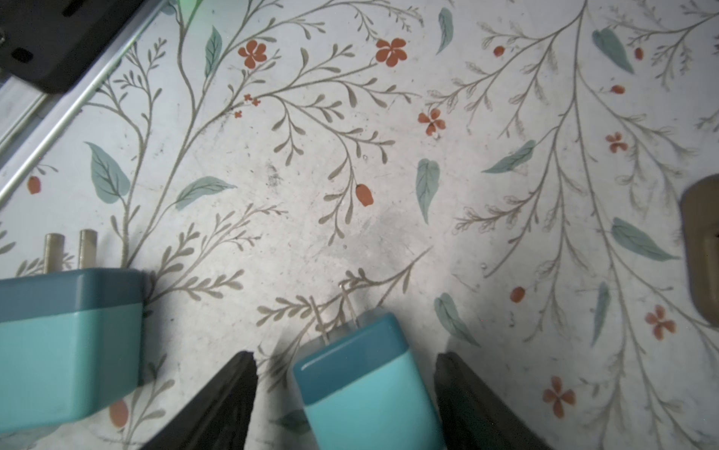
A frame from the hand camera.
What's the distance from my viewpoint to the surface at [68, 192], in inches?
Roughly 4in.

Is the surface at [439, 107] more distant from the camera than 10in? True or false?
False.

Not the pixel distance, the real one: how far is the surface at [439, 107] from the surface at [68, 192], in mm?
Roughly 189mm.

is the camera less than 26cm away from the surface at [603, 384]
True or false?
True.

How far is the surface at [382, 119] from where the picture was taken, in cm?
Roughly 14cm.

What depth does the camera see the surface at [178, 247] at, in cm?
Roughly 11cm.

